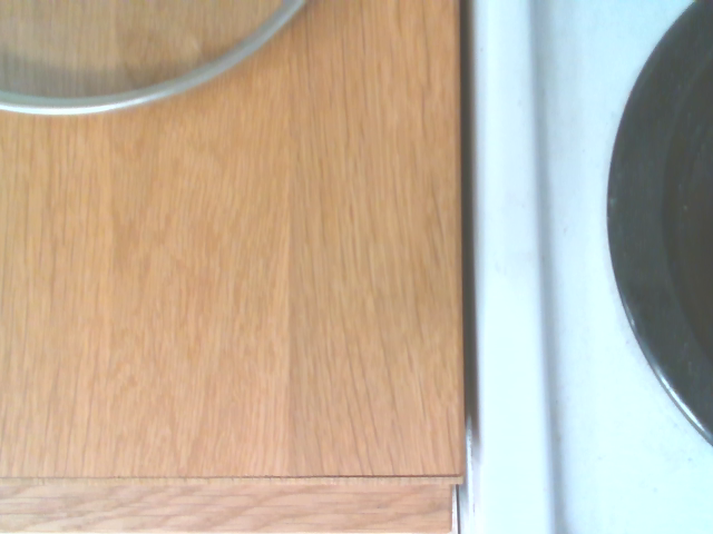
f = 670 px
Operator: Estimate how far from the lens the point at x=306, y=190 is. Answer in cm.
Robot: That's 20.5 centimeters.
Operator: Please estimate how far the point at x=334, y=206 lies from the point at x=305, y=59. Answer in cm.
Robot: approx 4.6 centimeters
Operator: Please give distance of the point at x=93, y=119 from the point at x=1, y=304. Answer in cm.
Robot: Just about 6.2 centimeters.
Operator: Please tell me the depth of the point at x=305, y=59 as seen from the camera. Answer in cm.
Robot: Around 20.7 centimeters.
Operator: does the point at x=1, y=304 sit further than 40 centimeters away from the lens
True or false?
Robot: false
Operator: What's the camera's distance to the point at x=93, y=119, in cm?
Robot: It's about 20.8 centimeters away.
